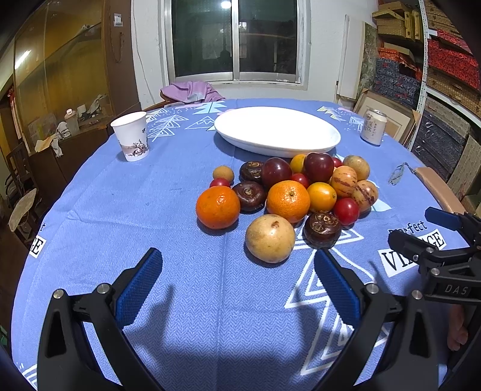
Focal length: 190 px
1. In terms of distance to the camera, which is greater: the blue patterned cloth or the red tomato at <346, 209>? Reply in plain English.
The red tomato, I'd say.
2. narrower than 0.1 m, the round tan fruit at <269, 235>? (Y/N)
Y
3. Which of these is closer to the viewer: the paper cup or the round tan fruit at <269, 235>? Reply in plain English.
It's the round tan fruit.
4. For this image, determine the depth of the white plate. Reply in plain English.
0.378 m or so.
